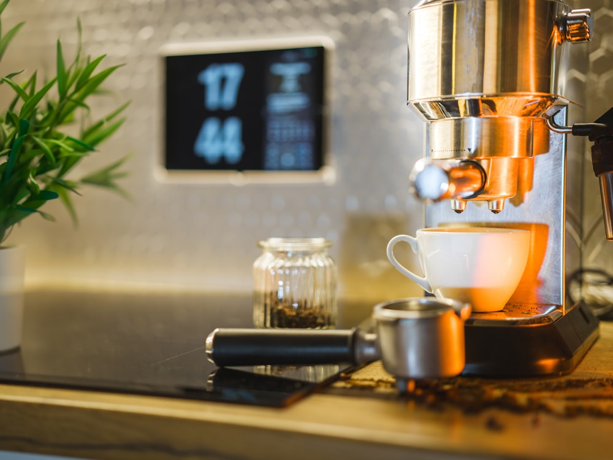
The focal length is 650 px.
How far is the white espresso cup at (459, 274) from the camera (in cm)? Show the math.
Edges: (386, 251), (527, 263)
Physical size: about 15.7 cm
Size in pixels = sqrt((527 - 386)^2 + (263 - 251)^2) = 142 px
Distance from the camera = focal length * physical size / size in pixels = 650 * 15.7 / 142 = 71.9 cm
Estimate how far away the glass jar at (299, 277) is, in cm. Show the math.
Edges: (294, 238), (294, 328)
Physical size: about 12.9 cm
Size in pixels = 328 - 238 = 90 px
Distance from the camera = focal length * physical size / size in pixels = 650 * 12.9 / 90 = 93.2 cm
